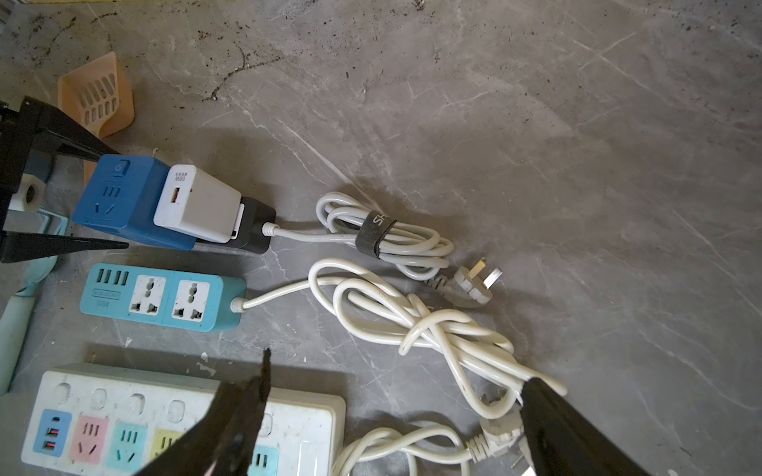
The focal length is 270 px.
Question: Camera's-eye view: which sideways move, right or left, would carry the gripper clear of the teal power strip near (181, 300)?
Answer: Right.

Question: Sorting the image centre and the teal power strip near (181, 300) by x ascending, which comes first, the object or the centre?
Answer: The object.

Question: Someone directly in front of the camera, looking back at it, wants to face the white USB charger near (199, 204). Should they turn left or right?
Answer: Right.

